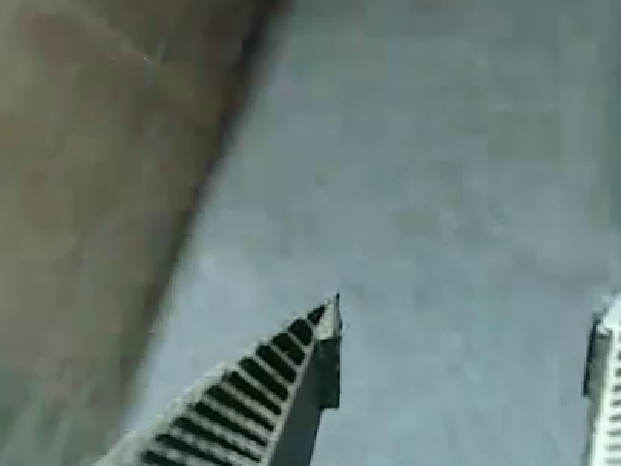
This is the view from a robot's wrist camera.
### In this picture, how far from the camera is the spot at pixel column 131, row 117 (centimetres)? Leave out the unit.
43.4

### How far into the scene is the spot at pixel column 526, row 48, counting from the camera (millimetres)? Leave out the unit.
309

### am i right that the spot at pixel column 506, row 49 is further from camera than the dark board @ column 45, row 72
no

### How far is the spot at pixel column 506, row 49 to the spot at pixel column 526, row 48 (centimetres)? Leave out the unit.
1.0

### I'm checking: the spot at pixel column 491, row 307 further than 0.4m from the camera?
no

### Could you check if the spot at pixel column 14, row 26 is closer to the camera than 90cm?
yes

